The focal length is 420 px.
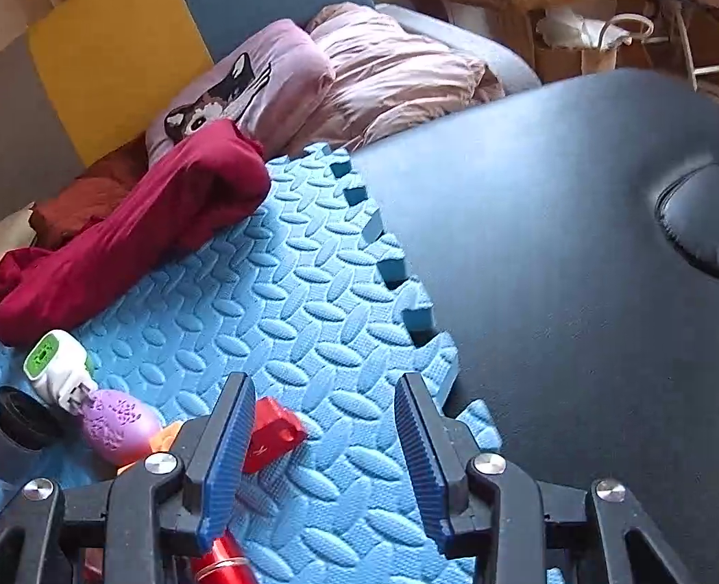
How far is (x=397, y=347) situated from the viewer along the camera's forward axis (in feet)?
0.755

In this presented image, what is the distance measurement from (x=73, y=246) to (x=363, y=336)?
334 millimetres

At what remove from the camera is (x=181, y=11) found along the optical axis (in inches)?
26.26

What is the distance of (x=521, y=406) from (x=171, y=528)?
17.1 centimetres

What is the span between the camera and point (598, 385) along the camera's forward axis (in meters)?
0.185

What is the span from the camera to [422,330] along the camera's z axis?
24.4 centimetres

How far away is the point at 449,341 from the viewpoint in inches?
8.82

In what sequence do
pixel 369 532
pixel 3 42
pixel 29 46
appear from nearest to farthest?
pixel 369 532, pixel 29 46, pixel 3 42

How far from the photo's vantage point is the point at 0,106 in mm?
646

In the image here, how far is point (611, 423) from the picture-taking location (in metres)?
0.170

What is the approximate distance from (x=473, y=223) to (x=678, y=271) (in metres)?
0.150

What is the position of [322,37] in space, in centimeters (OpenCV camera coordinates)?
(-5.6, -43.5, 62.3)

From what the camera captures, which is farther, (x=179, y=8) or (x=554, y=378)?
(x=179, y=8)

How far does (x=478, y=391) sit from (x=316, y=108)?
42.3 centimetres

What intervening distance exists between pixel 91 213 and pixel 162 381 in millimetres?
453

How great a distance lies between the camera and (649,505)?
138 mm

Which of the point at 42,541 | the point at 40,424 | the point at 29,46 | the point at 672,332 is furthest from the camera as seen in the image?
the point at 29,46

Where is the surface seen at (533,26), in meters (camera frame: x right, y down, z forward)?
(0.416, -0.598, 0.766)

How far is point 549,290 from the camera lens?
0.231 m

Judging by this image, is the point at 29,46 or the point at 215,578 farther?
the point at 29,46

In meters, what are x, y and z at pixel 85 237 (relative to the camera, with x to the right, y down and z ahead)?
(-0.288, -0.055, 0.374)

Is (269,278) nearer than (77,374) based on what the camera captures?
No

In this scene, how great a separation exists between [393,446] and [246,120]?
1.607 feet
